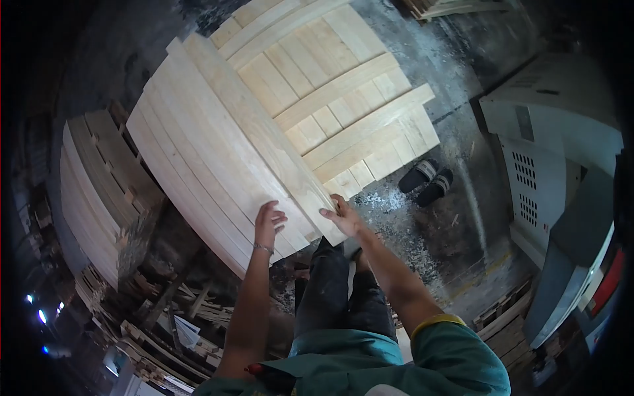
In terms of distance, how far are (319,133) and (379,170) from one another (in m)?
0.238

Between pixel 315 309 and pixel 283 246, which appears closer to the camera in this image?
pixel 315 309

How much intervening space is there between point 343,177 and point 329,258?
0.929 feet

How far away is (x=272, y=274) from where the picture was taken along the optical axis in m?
1.338

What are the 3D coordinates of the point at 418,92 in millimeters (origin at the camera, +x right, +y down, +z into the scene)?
(324, -355, 540)

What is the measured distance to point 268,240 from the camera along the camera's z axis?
45.9cm

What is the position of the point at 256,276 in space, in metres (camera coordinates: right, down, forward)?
(-0.133, 0.158, 0.390)

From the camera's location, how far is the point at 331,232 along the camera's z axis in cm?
56.6

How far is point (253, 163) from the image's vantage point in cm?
55.4

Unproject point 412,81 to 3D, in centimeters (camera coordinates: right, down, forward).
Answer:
(46.7, -60.0, 81.4)

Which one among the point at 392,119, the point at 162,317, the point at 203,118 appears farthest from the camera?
the point at 162,317

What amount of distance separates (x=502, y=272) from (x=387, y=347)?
1.796 m

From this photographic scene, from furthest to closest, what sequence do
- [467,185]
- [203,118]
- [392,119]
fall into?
[467,185], [392,119], [203,118]

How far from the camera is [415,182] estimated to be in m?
1.015

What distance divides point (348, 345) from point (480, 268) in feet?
5.062

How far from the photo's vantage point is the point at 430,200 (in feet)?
3.453

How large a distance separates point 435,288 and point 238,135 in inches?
65.05

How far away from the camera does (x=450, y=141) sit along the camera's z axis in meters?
0.911

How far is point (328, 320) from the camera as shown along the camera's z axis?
0.480 metres

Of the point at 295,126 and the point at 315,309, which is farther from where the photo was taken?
the point at 295,126

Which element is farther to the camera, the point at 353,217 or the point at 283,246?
the point at 283,246

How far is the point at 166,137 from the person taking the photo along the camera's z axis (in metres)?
0.512

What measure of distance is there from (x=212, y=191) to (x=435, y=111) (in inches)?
42.49
